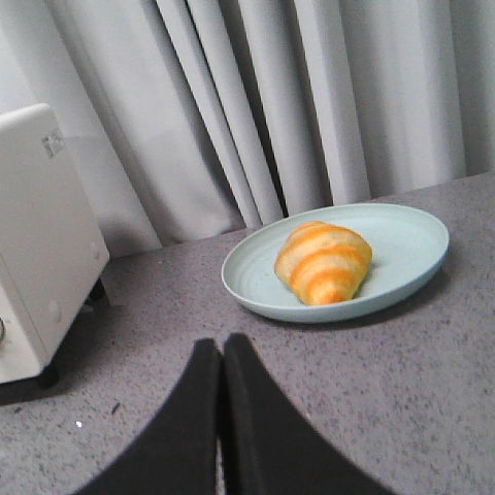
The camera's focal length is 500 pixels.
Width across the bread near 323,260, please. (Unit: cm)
7 centimetres
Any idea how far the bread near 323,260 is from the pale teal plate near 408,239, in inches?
4 inches
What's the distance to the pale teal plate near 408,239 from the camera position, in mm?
473 millimetres
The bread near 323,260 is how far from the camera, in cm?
41 centimetres
